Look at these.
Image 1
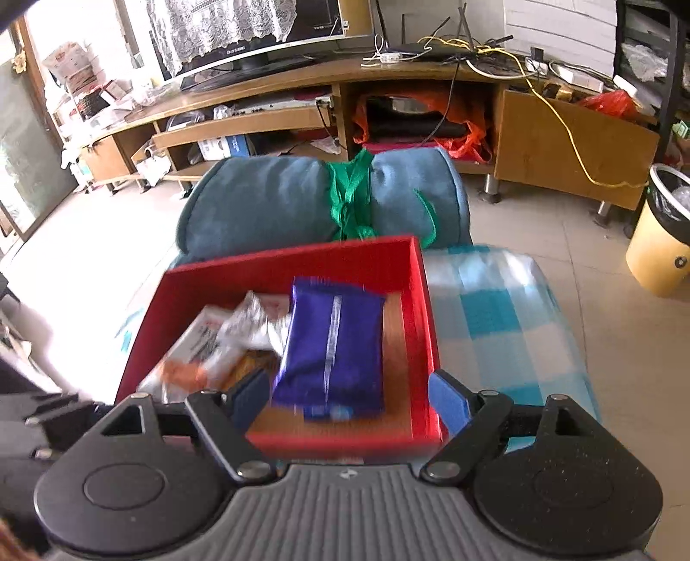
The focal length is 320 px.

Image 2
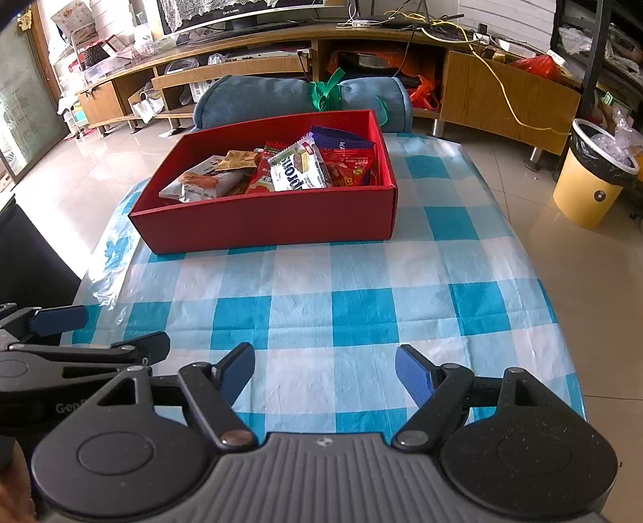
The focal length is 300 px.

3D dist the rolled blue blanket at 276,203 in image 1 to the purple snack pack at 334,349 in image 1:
21 centimetres
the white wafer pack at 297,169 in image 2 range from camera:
29 centimetres
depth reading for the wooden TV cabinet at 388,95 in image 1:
70 centimetres
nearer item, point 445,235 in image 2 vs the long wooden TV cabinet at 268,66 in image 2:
point 445,235 in image 2
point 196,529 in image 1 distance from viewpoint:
4 centimetres
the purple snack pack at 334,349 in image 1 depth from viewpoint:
23 centimetres
